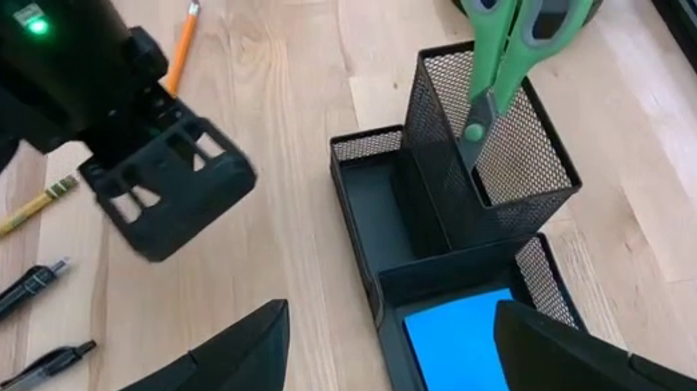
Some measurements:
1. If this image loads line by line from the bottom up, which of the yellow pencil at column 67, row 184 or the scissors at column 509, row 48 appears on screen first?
The yellow pencil
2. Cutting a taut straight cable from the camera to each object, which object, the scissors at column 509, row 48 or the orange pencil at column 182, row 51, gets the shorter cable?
The scissors
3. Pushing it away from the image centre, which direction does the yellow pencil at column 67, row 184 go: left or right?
Left
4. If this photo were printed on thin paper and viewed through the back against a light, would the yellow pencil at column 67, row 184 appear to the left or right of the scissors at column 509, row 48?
Right
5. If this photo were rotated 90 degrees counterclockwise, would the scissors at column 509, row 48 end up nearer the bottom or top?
Top
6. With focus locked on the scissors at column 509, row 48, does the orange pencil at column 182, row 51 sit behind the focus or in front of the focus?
Behind the focus
